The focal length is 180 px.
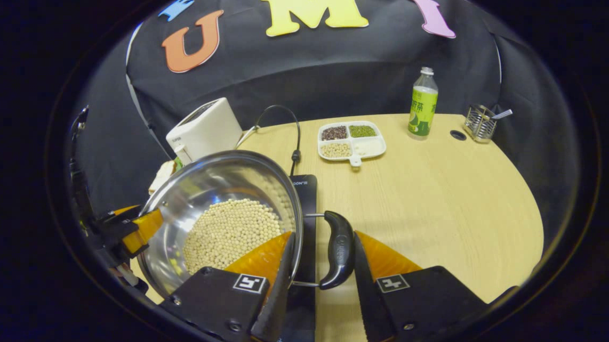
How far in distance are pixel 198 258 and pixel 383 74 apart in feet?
2.484

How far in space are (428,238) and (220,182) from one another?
0.350 metres

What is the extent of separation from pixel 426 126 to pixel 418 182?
18.4cm

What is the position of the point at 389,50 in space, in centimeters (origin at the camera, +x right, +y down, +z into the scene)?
(28.4, -48.6, 39.8)

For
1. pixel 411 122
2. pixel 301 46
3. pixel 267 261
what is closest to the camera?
pixel 267 261

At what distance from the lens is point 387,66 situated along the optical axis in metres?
0.449

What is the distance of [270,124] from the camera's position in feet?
1.994

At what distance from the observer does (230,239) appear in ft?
0.671

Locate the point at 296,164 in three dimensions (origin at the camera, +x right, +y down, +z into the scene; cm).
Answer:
(-1.9, -1.8, 39.7)

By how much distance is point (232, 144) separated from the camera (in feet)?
1.559

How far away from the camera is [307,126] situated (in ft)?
1.689

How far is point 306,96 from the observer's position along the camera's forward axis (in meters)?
0.564

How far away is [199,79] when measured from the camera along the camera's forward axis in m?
0.480

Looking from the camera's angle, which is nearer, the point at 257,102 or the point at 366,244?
the point at 366,244

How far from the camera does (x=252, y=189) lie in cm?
24.5

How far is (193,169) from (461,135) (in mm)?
681
